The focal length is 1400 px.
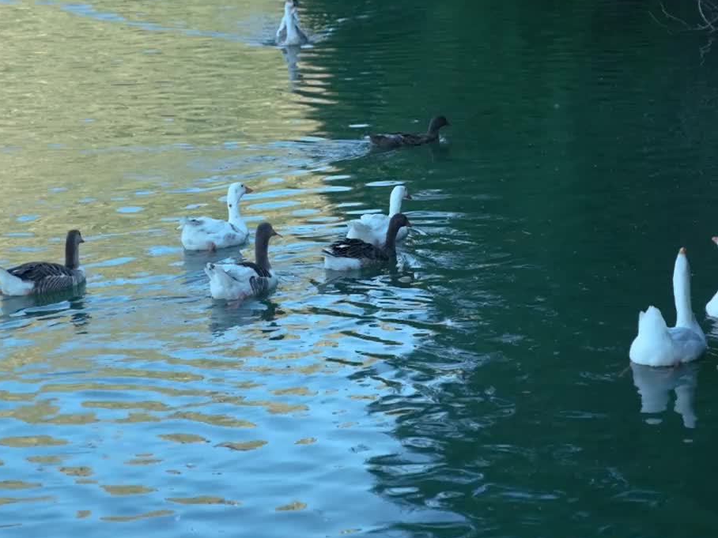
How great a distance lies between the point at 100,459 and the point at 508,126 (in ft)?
49.7

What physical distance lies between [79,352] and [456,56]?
20.8 metres

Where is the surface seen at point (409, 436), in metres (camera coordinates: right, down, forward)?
(0.42, 1.39, 11.66)

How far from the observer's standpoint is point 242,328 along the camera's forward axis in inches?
571

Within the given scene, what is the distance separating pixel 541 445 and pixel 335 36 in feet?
88.8

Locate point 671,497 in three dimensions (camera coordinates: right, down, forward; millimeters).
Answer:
(2329, 1702, 10502)

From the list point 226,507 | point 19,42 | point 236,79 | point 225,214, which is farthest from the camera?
point 19,42

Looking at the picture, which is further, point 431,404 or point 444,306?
point 444,306

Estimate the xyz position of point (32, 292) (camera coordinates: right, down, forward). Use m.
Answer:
(-3.62, 0.26, 15.55)

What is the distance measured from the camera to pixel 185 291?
1578 centimetres

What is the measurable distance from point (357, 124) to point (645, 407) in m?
14.2

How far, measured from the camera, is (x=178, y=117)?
26.5 m

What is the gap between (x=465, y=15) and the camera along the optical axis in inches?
1568

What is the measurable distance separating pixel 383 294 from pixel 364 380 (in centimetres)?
296

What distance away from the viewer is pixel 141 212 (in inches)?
775

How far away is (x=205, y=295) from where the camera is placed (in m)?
15.7

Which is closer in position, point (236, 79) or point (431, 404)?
point (431, 404)

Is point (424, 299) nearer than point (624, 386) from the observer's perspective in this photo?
No

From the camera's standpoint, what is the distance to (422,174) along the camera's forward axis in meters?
21.8

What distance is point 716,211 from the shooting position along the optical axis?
1862 centimetres

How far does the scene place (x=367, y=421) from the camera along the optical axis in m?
12.0

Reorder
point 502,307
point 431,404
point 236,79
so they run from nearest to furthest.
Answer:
point 431,404
point 502,307
point 236,79

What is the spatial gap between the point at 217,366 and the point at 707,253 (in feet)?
21.6
